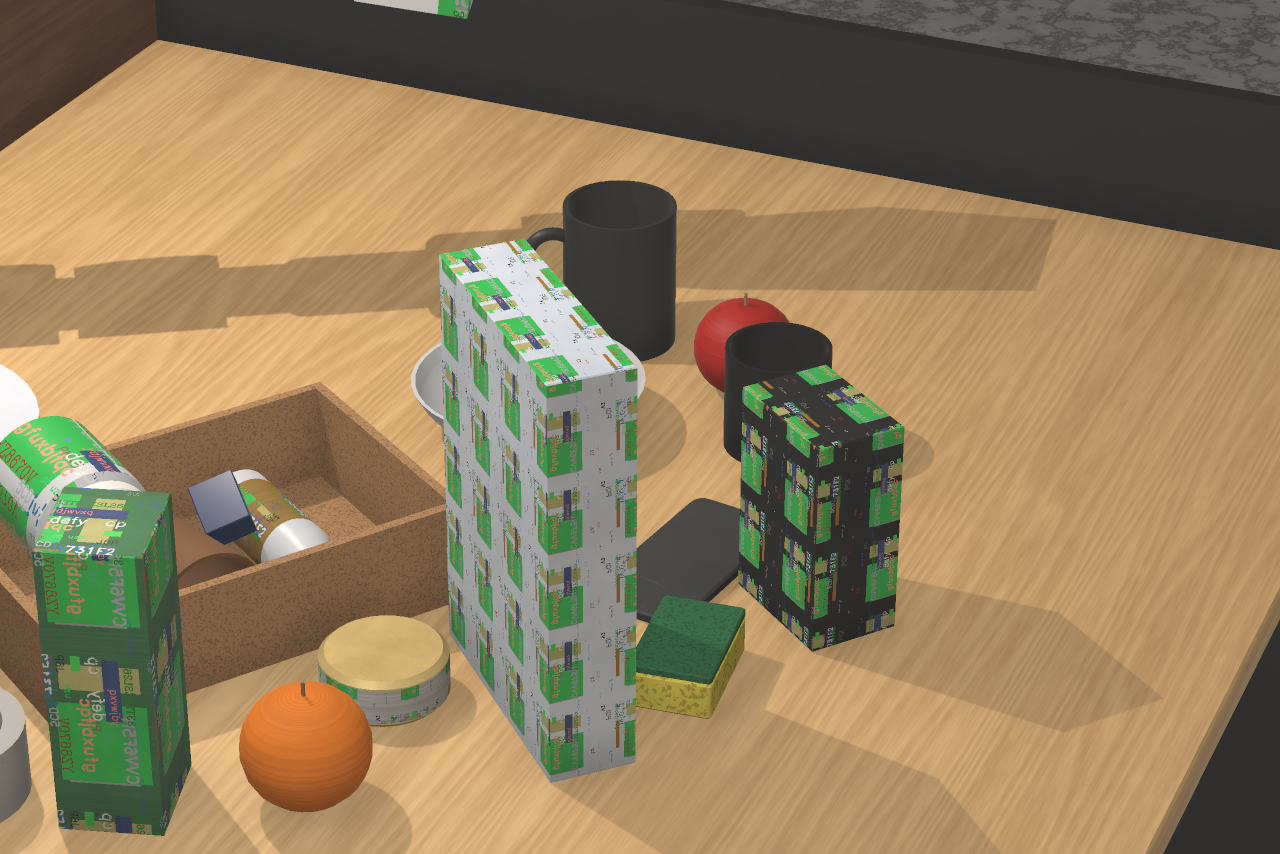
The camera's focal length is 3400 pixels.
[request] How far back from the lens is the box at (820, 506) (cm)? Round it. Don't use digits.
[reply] two hundred twenty centimetres
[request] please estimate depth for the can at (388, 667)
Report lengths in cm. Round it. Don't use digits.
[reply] two hundred seventeen centimetres
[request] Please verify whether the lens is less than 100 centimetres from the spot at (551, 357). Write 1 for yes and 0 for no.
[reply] 0
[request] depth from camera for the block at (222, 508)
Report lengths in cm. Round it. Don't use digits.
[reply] two hundred twenty-seven centimetres
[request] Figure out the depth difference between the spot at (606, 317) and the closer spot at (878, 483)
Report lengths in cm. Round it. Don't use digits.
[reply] thirty-six centimetres
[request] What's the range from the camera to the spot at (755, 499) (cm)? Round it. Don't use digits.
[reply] two hundred twenty-seven centimetres
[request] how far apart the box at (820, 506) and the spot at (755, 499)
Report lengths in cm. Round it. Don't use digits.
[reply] eight centimetres
